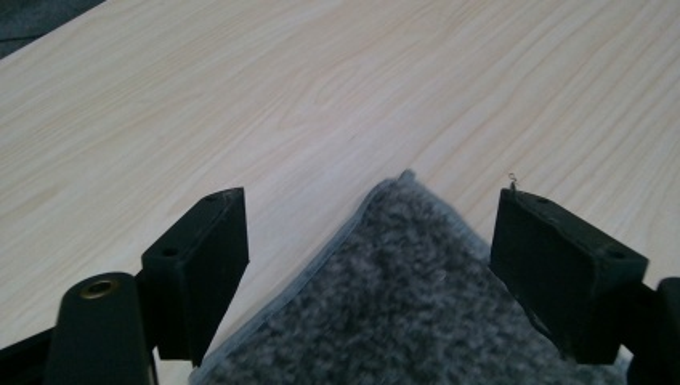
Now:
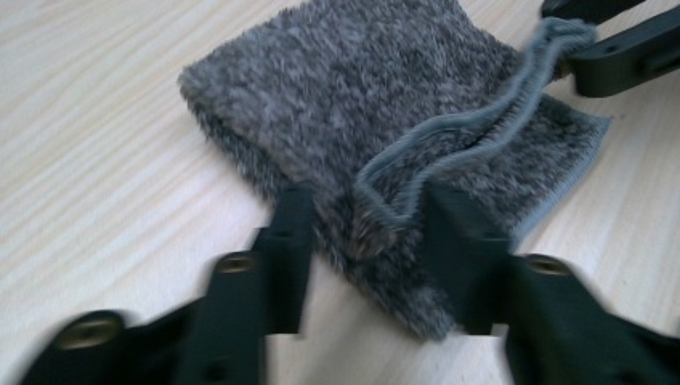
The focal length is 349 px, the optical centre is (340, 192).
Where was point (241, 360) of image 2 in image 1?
on the gripper
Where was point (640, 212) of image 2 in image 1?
out of view
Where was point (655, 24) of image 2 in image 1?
moved
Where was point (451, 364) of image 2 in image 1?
out of view
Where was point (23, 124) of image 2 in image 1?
out of view
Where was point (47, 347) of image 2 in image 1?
on the gripper
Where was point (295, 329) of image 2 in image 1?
on the gripper
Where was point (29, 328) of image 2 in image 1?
out of view
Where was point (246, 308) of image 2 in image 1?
on the gripper
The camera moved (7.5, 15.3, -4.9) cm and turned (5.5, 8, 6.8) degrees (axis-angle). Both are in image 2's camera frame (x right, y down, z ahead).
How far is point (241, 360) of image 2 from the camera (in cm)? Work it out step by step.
Match in image 1: it moves with the camera, so can't triangulate
Depth ≈ 5.0 cm
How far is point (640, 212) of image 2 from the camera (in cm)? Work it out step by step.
Match in image 1: out of view, so can't triangulate
Depth ≈ 15.6 cm
